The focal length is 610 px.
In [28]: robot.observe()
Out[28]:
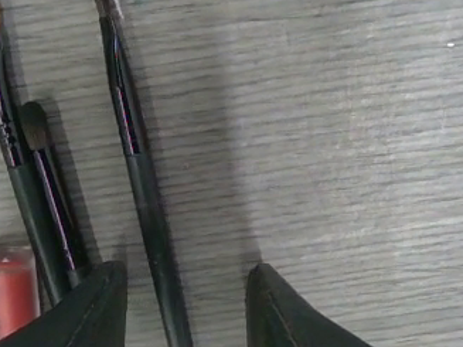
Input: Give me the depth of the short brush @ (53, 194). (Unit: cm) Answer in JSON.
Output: {"result_cm": 13.8}
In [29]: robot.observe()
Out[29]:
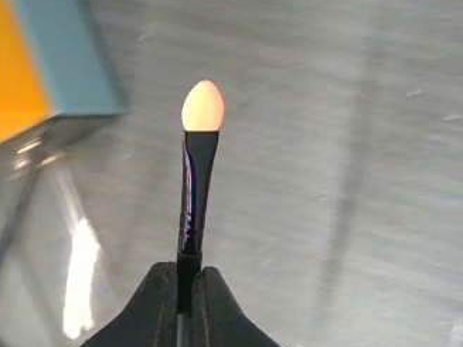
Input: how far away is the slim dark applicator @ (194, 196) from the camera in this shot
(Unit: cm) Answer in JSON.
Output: {"result_cm": 14.1}
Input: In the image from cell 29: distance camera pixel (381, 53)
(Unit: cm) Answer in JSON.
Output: {"result_cm": 31.9}
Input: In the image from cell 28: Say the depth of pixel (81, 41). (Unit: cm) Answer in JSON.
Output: {"result_cm": 13.3}
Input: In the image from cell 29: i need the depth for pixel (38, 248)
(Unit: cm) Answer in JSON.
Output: {"result_cm": 39.2}
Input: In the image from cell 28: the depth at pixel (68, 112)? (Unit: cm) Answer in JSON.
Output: {"result_cm": 13.7}
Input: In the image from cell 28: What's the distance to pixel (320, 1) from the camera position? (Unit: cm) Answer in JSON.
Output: {"result_cm": 13.5}
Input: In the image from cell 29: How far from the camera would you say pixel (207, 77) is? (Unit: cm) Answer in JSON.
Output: {"result_cm": 34.7}
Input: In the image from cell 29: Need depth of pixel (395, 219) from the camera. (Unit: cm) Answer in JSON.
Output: {"result_cm": 32.4}
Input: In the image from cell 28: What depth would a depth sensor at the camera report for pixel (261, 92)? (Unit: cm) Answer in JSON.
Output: {"result_cm": 13.9}
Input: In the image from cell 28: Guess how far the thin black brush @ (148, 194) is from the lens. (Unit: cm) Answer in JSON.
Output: {"result_cm": 14.1}
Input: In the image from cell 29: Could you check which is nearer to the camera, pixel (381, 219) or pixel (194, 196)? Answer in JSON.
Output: {"result": "pixel (194, 196)"}
